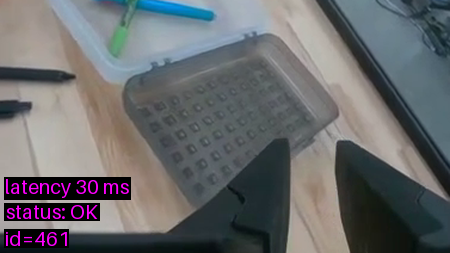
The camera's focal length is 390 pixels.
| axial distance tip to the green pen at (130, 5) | 314 mm |
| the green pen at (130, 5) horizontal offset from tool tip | 165 mm left |
